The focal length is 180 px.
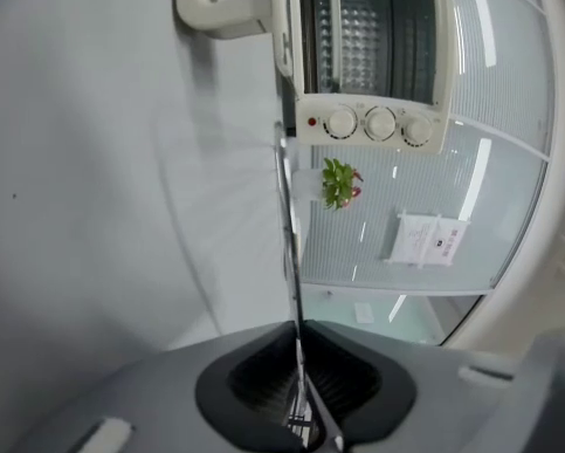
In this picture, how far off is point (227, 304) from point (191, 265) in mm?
60

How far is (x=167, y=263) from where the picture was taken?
7.8 cm

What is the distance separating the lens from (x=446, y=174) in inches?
26.27

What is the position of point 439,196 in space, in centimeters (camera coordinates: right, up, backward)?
(80.9, 17.0, -72.1)

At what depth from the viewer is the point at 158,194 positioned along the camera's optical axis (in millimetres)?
71

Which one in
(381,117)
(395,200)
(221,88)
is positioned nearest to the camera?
(221,88)

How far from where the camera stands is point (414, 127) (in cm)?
20.5

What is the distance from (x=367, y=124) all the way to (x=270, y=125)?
0.481 ft

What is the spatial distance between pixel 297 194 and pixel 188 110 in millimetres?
300

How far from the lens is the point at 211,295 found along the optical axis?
0.114m

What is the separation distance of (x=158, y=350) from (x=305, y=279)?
1.146 meters

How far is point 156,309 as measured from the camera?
0.226 ft

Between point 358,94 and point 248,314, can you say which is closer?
point 248,314

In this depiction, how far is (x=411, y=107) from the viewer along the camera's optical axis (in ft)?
0.657

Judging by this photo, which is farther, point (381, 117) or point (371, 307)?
point (371, 307)

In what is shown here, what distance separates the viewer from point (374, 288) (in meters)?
1.058

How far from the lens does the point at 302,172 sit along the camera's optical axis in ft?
1.155

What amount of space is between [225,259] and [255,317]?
0.109 m

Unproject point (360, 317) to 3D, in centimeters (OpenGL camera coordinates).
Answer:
(87.9, -103.0, -173.0)

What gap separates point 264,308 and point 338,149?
76.4cm

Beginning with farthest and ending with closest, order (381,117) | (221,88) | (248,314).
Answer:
(381,117) → (248,314) → (221,88)

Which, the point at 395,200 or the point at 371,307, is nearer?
the point at 395,200

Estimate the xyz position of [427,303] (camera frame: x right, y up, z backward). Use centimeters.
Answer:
(171.8, -90.7, -159.9)
